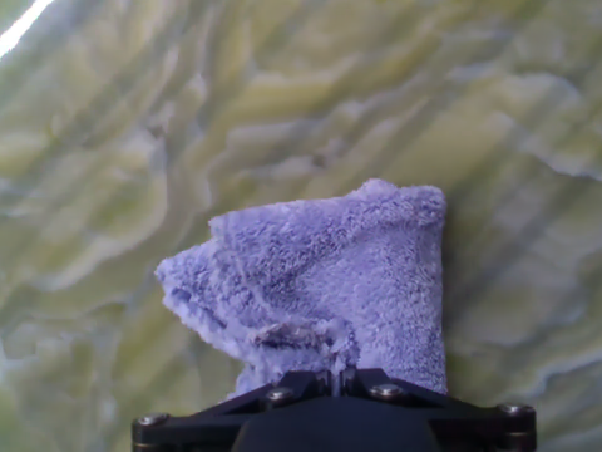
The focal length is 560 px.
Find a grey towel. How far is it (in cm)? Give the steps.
Position in the image: (306, 290)
Edges: (165, 290), (441, 285)
Span in the image = √((441 - 165)² + (290 - 285)²) = 276 px
True span ≈ 11.5 cm
Depth = focal length · true span / span in the image = 560 · 11.5 / 276 = 23.3 cm
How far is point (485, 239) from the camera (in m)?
0.287
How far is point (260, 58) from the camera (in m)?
0.284
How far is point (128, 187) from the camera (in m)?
0.285
